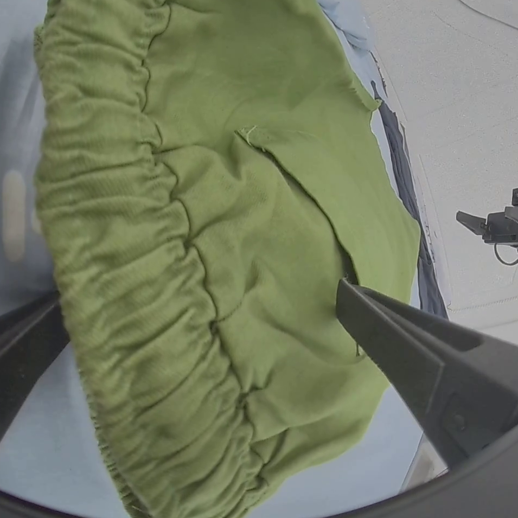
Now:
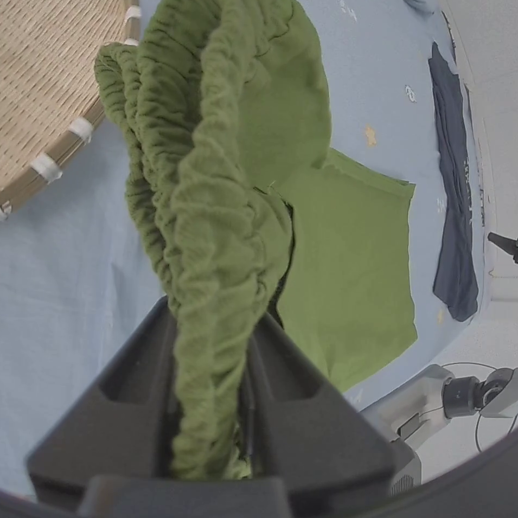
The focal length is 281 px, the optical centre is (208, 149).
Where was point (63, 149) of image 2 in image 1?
moved
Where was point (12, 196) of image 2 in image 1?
moved
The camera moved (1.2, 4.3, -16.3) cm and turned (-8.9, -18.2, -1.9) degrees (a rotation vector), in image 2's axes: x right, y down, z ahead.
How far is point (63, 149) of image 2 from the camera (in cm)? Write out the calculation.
In image 1: it moved, so can't triangulate
Estimated depth ~ 13.1 cm
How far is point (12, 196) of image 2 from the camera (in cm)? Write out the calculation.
In image 1: it moved, so can't triangulate
Estimated depth ~ 11.6 cm
